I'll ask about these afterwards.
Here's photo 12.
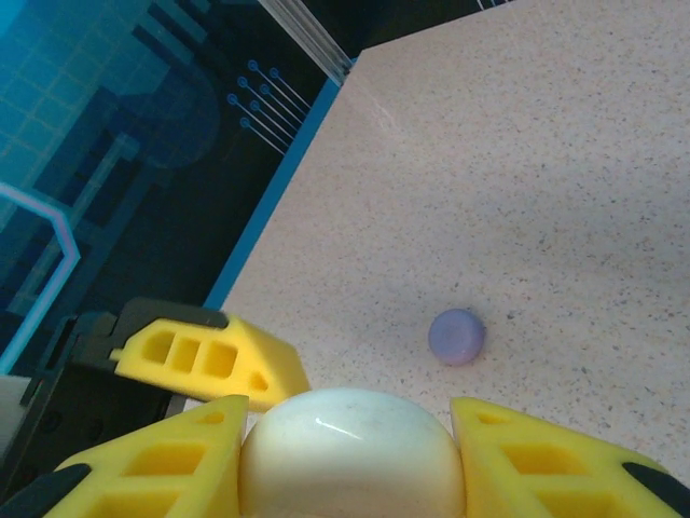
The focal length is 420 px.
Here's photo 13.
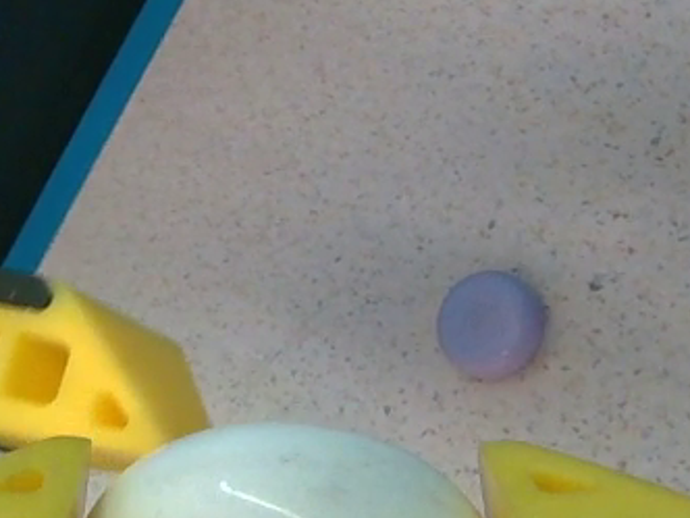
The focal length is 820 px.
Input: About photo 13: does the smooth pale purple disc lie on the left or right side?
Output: right
